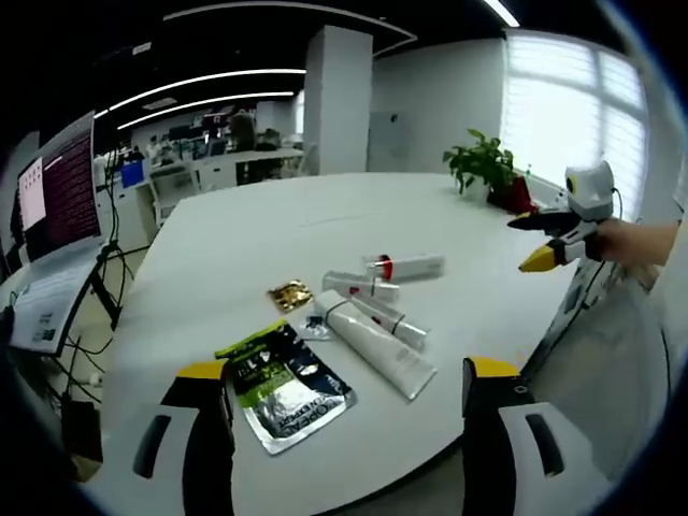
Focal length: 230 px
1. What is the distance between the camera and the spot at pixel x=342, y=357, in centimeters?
Looks like 27 centimeters.
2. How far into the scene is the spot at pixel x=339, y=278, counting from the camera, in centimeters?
Roughly 37 centimeters.
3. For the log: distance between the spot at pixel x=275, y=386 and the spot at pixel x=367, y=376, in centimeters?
approx 11 centimeters
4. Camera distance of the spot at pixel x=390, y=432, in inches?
Maybe 7 inches.
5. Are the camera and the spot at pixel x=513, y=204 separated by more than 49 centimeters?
yes
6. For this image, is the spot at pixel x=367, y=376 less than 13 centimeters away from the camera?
no
